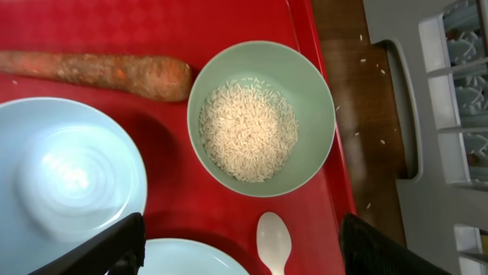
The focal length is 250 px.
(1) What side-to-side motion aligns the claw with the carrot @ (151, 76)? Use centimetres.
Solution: 6.8 cm left
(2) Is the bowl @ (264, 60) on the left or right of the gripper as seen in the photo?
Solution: right
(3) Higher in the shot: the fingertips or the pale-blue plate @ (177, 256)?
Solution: the fingertips
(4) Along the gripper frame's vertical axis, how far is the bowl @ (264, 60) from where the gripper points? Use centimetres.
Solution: 3.9 cm up
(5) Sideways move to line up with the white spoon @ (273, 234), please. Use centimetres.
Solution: 2.8 cm right
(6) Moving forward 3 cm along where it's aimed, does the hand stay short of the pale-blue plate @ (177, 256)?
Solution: yes
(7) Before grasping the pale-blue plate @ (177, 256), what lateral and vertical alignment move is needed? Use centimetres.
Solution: 5.7 cm left; 11.3 cm down
